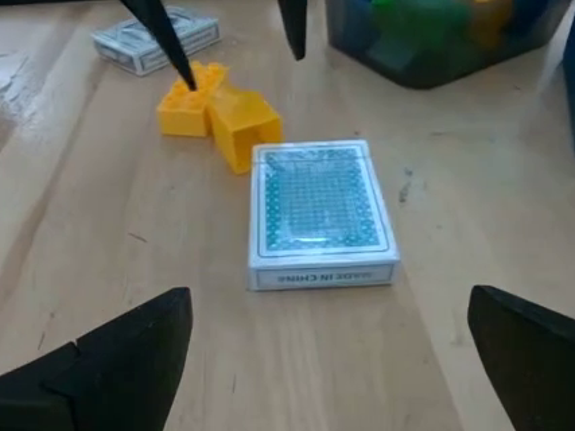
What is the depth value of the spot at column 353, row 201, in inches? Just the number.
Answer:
8.5
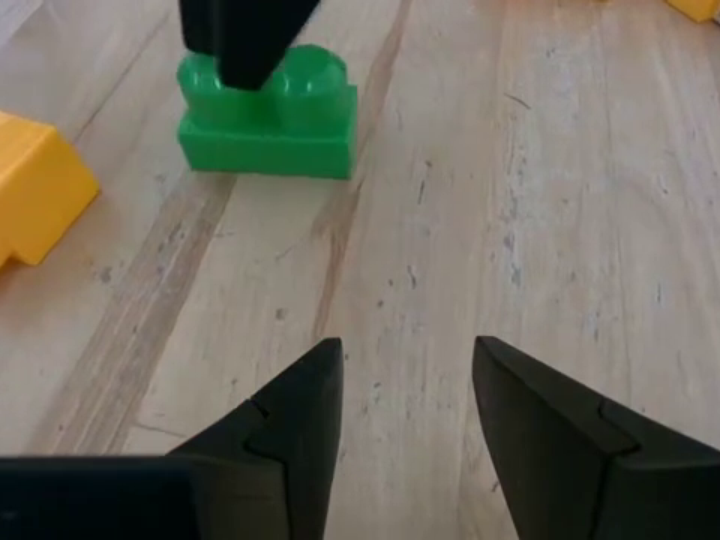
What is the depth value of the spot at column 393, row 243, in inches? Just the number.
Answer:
6.7
